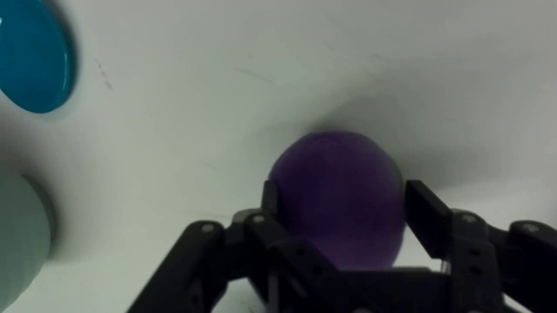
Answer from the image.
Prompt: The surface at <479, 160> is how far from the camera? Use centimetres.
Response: 17cm

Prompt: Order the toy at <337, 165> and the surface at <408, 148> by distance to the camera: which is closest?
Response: the toy at <337, 165>

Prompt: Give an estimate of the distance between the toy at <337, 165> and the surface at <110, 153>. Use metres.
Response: 0.20m

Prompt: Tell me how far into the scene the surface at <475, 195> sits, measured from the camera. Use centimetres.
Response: 18cm

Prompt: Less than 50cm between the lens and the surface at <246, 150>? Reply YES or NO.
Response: YES

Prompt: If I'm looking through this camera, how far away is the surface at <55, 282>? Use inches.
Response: 13in

